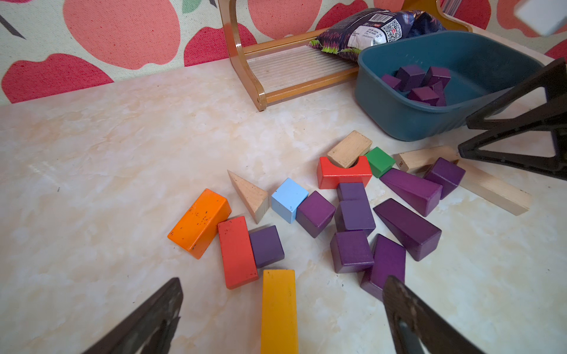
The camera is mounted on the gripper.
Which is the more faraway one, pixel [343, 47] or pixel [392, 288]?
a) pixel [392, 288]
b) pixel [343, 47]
b
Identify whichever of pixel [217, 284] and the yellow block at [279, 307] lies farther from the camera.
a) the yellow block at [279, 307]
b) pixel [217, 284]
b
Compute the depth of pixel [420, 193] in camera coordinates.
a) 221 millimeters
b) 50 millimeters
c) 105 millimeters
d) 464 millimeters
a
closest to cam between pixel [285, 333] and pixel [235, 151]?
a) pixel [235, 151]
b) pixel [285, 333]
b
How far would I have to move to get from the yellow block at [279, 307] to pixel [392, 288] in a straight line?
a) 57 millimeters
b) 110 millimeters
b
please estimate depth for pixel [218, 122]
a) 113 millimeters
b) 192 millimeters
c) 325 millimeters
c
